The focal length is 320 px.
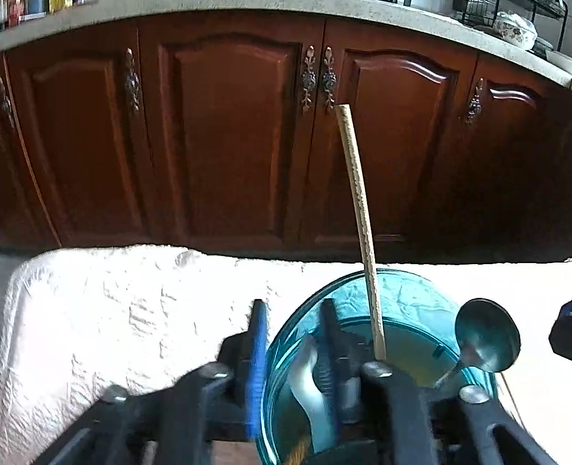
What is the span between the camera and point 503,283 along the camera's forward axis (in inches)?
10.80

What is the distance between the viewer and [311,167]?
815 mm

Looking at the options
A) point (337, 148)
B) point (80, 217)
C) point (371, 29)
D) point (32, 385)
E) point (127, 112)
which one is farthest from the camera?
point (80, 217)

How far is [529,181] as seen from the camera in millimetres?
871

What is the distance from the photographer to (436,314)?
161mm

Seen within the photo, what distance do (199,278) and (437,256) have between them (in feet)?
3.35

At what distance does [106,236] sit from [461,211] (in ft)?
3.73

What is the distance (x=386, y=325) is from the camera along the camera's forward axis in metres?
0.17

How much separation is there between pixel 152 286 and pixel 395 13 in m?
0.68

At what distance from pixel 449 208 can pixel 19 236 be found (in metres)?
1.48

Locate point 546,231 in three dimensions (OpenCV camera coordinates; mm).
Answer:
(849, 2, 803)

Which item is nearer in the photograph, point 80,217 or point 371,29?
point 371,29

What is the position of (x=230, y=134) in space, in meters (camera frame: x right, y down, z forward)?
(-0.131, -0.233, 0.737)

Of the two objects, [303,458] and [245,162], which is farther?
[245,162]

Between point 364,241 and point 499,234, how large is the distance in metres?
1.15

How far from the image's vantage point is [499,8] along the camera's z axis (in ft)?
2.87

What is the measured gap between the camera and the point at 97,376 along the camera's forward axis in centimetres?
20.6

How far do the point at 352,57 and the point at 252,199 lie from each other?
44.8cm

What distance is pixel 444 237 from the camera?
1010 mm

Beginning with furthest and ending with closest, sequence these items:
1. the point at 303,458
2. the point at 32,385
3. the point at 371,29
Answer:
1. the point at 371,29
2. the point at 32,385
3. the point at 303,458

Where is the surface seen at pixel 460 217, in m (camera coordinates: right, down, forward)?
(0.574, -0.047, 0.954)

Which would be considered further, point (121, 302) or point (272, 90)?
point (272, 90)

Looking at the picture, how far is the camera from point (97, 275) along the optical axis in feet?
0.82
